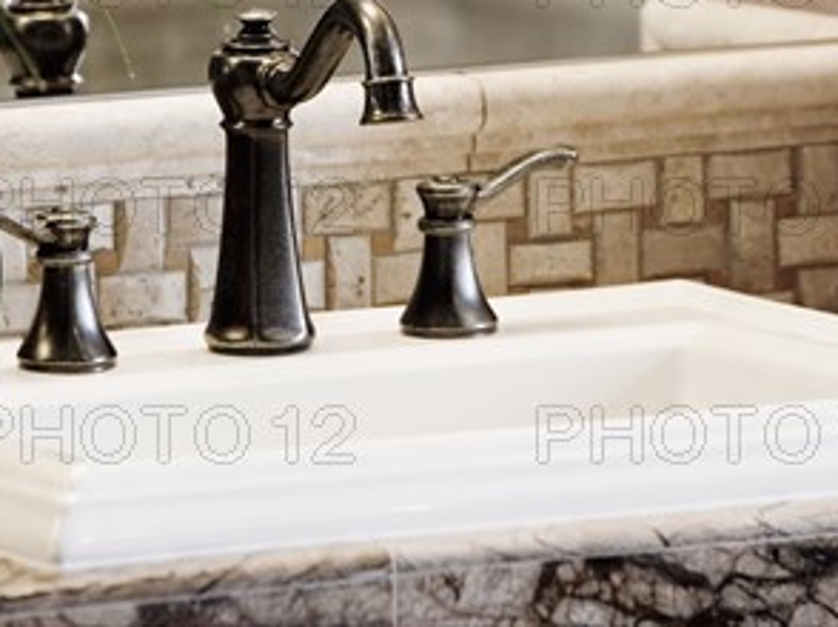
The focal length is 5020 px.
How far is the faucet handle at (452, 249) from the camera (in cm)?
330.8
